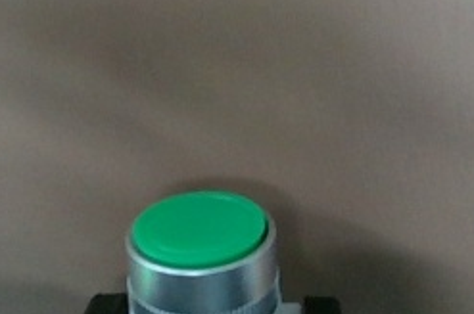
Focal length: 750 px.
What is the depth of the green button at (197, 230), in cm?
13.6
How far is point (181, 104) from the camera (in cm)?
15.9
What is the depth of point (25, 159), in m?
0.161
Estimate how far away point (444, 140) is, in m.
0.164
